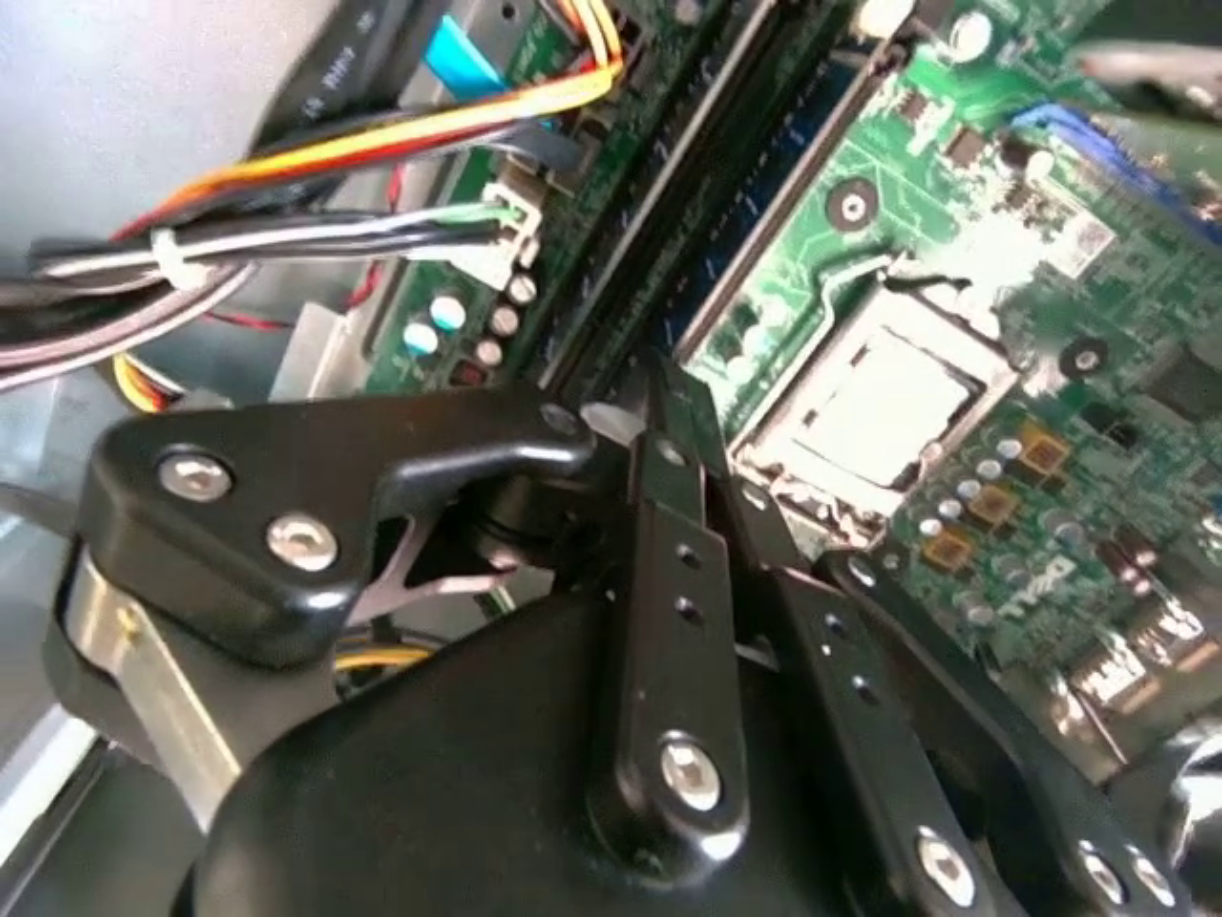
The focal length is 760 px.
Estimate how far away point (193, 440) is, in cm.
7.9
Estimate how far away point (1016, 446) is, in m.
0.195
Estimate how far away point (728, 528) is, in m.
0.119
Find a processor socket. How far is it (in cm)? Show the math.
Location: (905, 381)
Endpoints: (799, 492), (959, 322)
Size in pixels = √((959 − 799)² + (492 − 322)²) = 233 px
Real size ≈ 5.8 cm
Depth = focal length × real size / size in pixels = 760 × 5.8 / 233 = 18.9 cm
